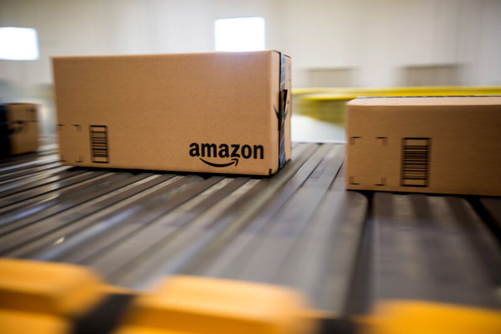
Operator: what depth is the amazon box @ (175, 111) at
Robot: roughly 98.2 cm
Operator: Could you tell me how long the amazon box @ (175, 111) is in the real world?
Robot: roughly 41.0 cm
